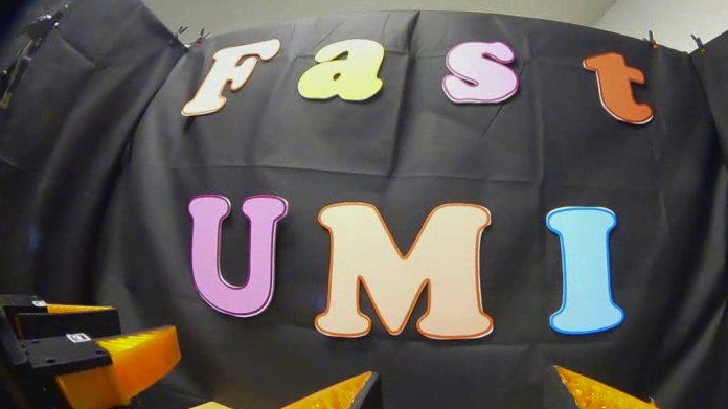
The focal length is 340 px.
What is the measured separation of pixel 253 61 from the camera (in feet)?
2.73

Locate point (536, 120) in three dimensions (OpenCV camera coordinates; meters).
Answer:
(0.398, -0.238, 0.701)

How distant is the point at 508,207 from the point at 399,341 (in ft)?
1.24

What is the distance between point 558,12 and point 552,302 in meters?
2.05

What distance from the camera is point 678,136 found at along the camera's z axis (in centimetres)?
59.8

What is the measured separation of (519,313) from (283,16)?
2.28 m

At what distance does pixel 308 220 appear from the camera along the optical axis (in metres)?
0.69

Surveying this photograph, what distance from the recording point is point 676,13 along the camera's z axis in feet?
2.57

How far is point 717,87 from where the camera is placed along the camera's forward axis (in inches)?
22.39

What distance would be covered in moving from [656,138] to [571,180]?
1.106 ft

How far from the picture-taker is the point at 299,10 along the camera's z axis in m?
1.81

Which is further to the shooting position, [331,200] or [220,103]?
[220,103]

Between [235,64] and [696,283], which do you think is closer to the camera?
[696,283]

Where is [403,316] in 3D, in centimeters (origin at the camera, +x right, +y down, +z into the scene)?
(6.6, 24.0, 59.9)

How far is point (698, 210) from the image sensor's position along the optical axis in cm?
51.3

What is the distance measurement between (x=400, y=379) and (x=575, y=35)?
1.23 m

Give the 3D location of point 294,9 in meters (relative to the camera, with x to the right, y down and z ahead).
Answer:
(-0.564, -1.400, 1.799)

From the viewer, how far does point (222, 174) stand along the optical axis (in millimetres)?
739

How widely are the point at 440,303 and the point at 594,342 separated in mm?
339

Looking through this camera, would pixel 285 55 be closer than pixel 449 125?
No

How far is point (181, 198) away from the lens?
0.72m
